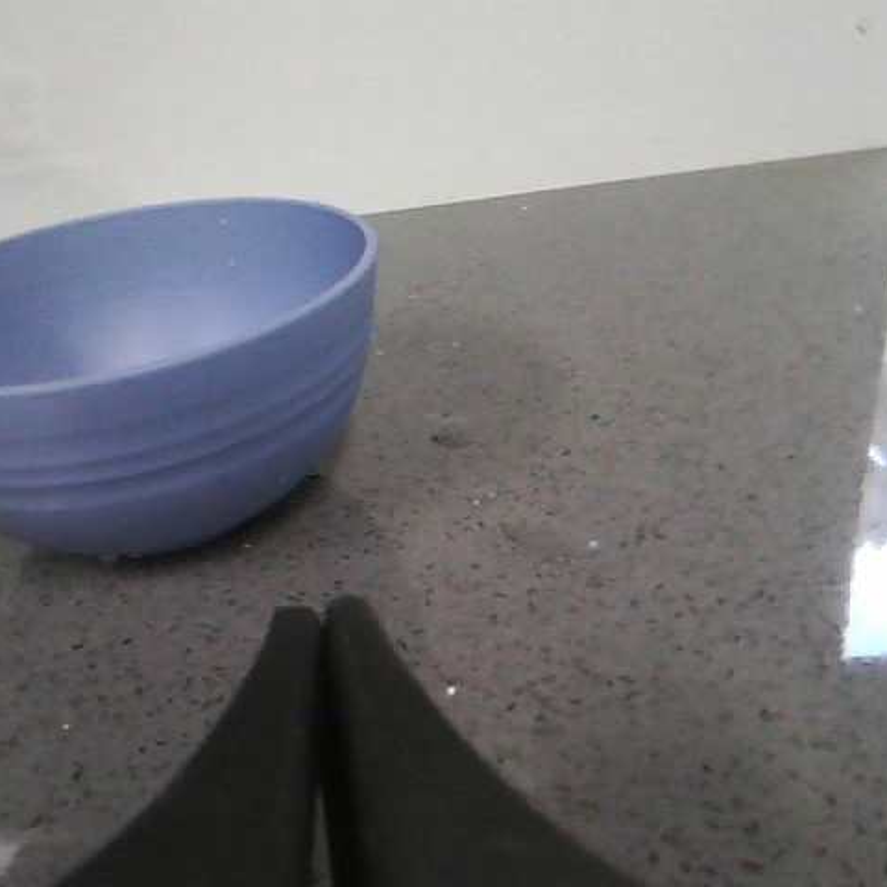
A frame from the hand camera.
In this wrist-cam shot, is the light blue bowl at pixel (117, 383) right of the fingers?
No.
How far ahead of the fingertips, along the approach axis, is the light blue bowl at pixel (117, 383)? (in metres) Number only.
0.083
